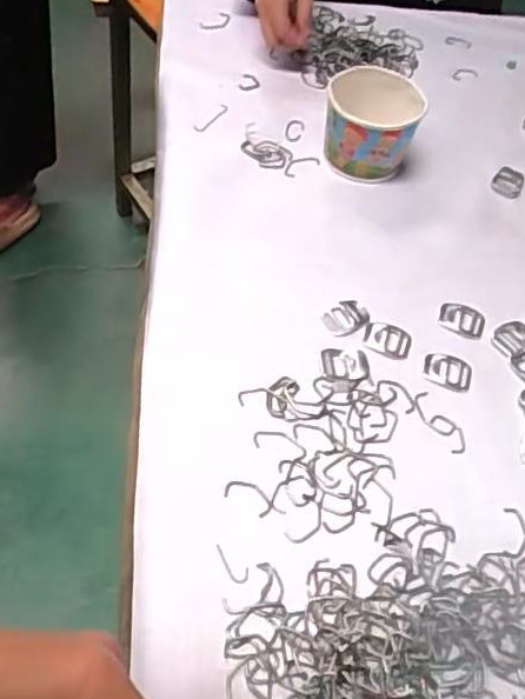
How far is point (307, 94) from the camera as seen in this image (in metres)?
0.745

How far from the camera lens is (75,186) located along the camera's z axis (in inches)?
65.97

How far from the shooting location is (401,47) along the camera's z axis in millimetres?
836

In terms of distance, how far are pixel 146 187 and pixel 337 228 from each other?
102.6cm

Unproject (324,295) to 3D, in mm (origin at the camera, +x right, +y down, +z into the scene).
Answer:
(53, -46, 578)

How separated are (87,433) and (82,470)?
0.069 meters

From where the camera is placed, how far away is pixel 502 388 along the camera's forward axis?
55.0 centimetres

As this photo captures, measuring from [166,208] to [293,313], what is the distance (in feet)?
0.522

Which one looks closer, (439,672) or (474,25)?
(439,672)

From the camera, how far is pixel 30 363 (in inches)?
55.28

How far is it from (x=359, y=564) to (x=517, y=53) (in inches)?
27.79

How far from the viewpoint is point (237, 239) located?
0.601 metres

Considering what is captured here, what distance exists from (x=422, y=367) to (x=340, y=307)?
8.4 centimetres

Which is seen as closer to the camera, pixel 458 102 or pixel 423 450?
pixel 423 450

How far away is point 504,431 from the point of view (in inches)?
20.75

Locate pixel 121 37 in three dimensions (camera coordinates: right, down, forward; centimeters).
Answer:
(-31.9, -70.7, 151.1)

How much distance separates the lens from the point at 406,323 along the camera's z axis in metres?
0.574

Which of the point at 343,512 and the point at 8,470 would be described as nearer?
the point at 343,512

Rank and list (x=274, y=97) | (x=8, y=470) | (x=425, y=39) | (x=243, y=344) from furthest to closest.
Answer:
(x=8, y=470) > (x=425, y=39) > (x=274, y=97) > (x=243, y=344)

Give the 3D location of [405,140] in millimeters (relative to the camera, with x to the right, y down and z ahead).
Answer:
(138, -202, 649)

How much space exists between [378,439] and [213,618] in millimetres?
173

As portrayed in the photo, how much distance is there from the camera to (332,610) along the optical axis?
0.437 metres

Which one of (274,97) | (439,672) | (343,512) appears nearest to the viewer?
(439,672)
